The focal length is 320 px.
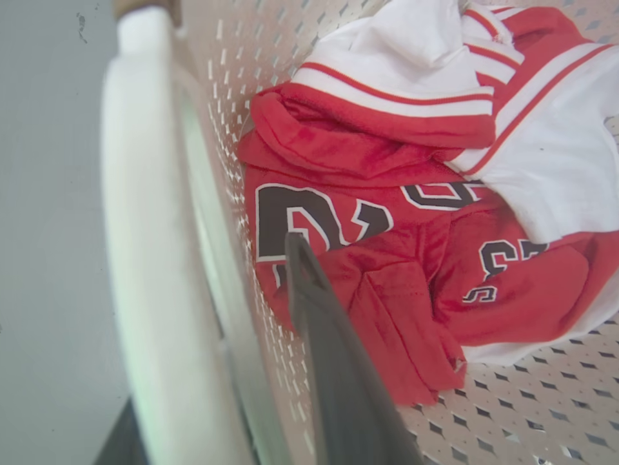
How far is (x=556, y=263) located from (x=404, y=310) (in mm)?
97

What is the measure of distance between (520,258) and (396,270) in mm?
74

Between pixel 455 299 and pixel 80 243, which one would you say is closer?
pixel 455 299

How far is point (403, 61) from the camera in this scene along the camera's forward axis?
179 millimetres

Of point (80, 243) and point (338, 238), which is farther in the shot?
point (80, 243)

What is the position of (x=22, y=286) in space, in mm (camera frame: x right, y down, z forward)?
(-366, 70, 356)

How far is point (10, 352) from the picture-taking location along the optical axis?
35.6cm

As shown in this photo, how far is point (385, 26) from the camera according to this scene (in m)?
0.170

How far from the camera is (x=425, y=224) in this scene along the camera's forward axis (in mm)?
214

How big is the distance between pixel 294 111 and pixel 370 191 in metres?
0.070

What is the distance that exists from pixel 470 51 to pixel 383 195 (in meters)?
0.096

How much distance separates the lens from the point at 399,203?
0.209m

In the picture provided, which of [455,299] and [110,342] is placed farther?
[110,342]

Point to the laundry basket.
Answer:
(566, 401)

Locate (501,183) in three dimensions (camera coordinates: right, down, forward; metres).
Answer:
(0.116, -0.030, 0.204)

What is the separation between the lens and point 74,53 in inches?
14.06

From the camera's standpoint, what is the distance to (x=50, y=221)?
35.9cm

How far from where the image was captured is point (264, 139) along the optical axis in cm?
18.2
